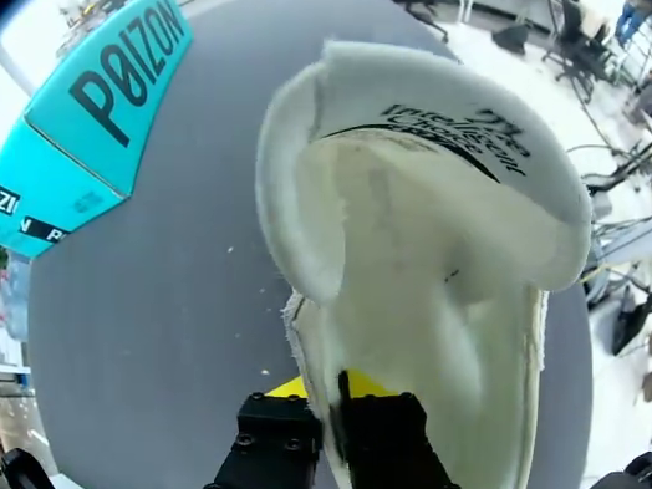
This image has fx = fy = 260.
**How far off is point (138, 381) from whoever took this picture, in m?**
about 0.153m

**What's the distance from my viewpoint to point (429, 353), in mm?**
about 137mm

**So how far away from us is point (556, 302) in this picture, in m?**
about 0.143m

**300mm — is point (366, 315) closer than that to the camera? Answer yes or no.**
yes

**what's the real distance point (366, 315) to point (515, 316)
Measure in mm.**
about 95mm

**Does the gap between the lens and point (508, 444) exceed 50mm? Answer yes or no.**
yes

